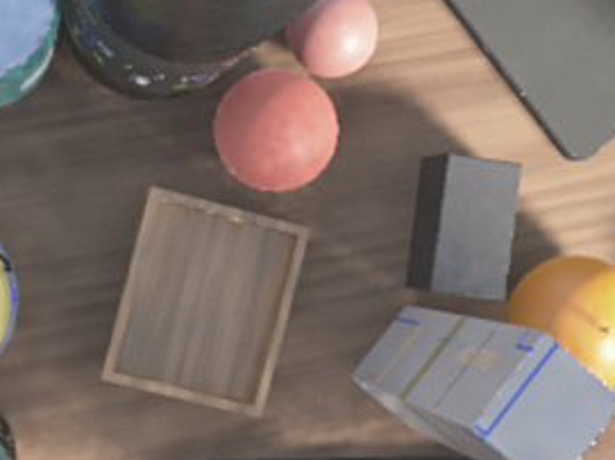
depth reading for the box @ (464, 225)	67 centimeters
the point at (366, 50) to the box @ (464, 225) dist	9 centimeters
viewer distance to the ball @ (334, 32)	66 centimeters
distance camera to the point at (98, 57)	60 centimeters
distance camera to the point at (414, 223)	71 centimeters
